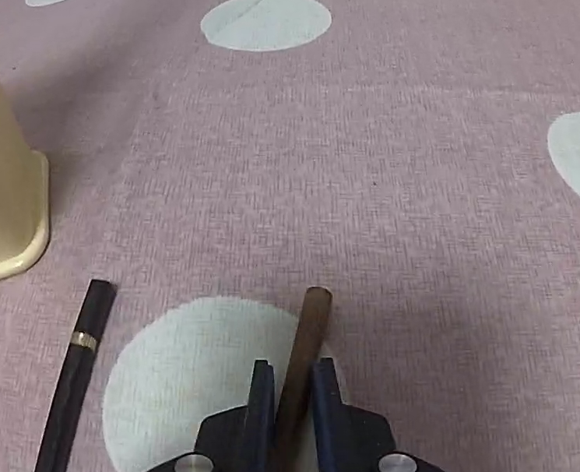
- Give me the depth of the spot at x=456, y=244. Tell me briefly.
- Seen from the camera, the spot at x=456, y=244 lies at a depth of 15.2 centimetres.
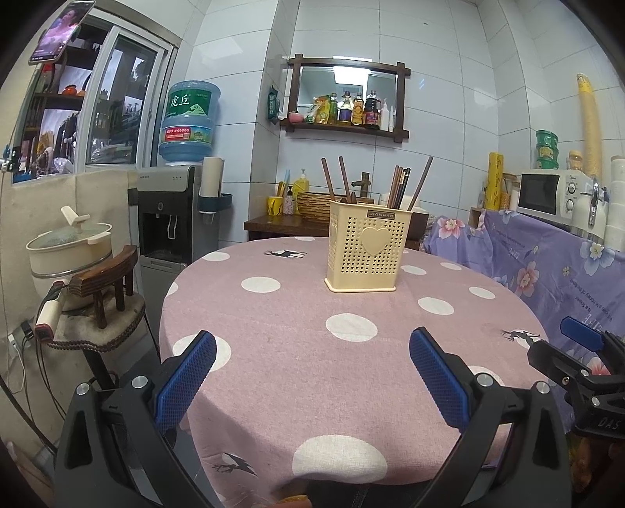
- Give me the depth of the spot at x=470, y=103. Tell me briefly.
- Seen from the camera, the spot at x=470, y=103 lies at a depth of 107.6 centimetres.
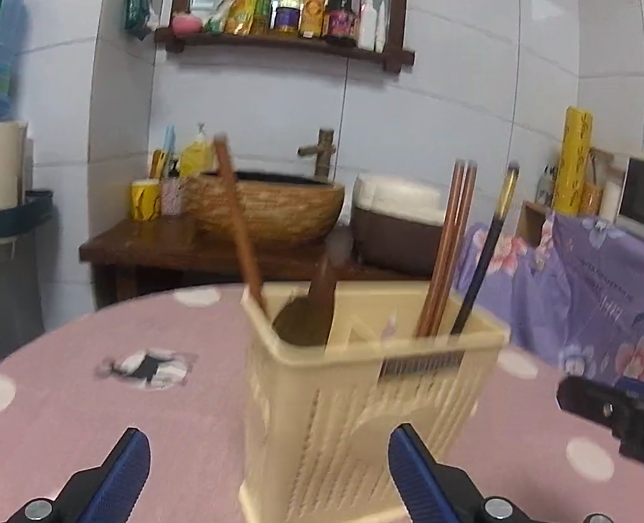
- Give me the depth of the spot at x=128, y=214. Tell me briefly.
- Seen from the camera, the spot at x=128, y=214 lies at a depth of 101.0 centimetres.
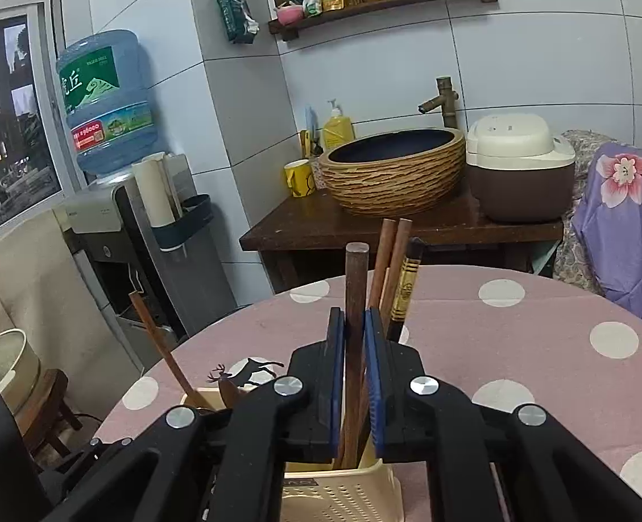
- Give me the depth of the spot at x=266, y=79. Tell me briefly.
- Seen from the camera, the spot at x=266, y=79 lies at a depth of 101.4 centimetres.
